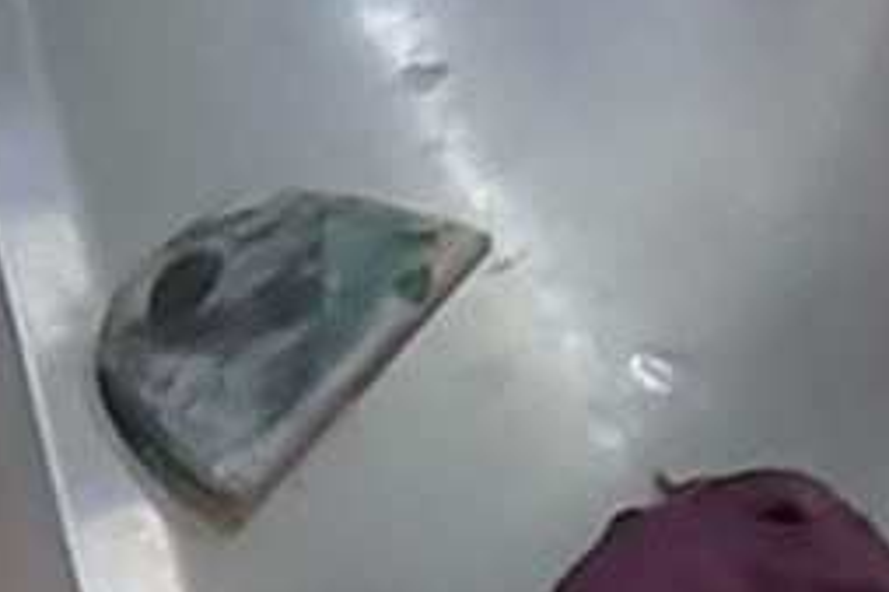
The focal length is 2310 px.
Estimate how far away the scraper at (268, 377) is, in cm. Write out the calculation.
Edges: (453, 218), (186, 507)
Actual size ≈ 8.2 cm
Size in the image = sqrt((453 - 186)^2 + (507 - 218)^2) = 393 px
Distance from the camera = focal length * actual size / size in the image = 2310 * 8.2 / 393 = 48.2 cm
